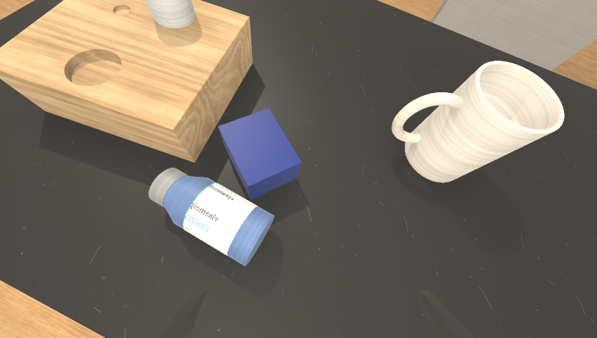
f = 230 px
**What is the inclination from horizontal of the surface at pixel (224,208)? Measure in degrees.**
11

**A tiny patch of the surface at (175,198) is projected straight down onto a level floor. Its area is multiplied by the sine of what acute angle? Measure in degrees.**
59

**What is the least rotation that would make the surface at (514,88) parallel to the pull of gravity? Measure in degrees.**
0

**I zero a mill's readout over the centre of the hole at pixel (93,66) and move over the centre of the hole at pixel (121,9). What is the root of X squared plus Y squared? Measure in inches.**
3

